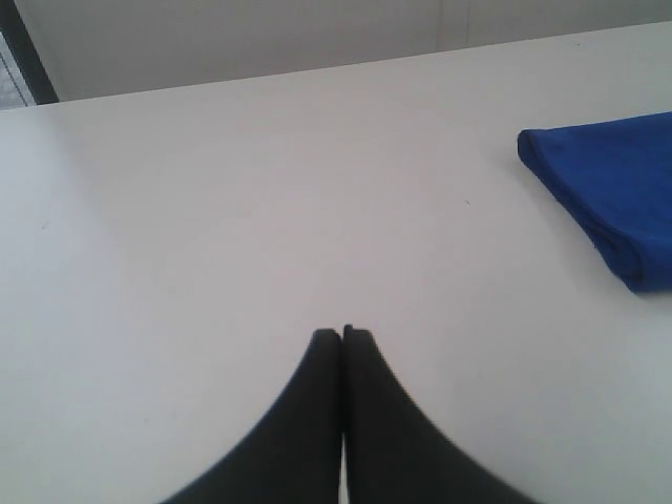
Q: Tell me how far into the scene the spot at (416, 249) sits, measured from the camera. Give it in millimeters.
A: about 376 mm
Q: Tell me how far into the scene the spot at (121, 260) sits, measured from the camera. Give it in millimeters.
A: about 403 mm
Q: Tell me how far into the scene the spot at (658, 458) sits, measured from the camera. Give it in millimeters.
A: about 240 mm
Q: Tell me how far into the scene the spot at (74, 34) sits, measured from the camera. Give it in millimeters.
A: about 886 mm
